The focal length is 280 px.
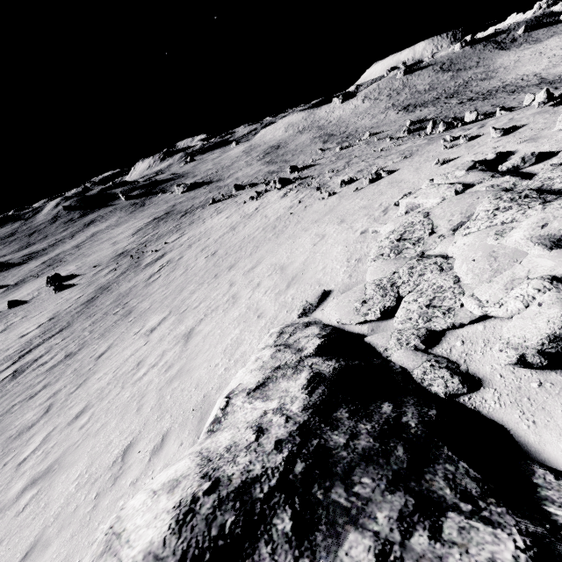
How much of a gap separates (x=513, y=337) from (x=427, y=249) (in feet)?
10.2

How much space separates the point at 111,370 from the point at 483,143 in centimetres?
1632

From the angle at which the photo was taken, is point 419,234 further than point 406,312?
Yes

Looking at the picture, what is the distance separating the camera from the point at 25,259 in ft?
198

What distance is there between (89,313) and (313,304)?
61.5ft

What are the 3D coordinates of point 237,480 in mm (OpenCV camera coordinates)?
(-393, 1808, 2543)

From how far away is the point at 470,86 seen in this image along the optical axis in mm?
63938

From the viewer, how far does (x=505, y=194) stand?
538 cm

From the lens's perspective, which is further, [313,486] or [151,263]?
[151,263]

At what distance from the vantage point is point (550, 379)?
9.66 ft

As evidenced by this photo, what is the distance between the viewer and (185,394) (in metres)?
7.22

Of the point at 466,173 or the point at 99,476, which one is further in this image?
the point at 466,173

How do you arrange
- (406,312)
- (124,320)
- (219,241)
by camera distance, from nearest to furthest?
1. (406,312)
2. (124,320)
3. (219,241)

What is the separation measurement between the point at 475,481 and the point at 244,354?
548cm

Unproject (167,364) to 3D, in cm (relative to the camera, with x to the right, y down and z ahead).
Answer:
(-367, 271, 908)

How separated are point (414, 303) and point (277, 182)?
30.2 meters

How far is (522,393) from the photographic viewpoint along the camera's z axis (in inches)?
118

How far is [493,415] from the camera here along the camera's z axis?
2990 mm

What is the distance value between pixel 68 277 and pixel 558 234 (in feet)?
139

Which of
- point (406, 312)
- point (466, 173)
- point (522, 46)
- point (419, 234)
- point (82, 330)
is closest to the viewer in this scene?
point (406, 312)

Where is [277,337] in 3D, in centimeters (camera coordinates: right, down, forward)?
(-6, 118, 586)

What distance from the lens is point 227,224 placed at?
2556 centimetres

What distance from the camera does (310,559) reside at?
74.1 inches
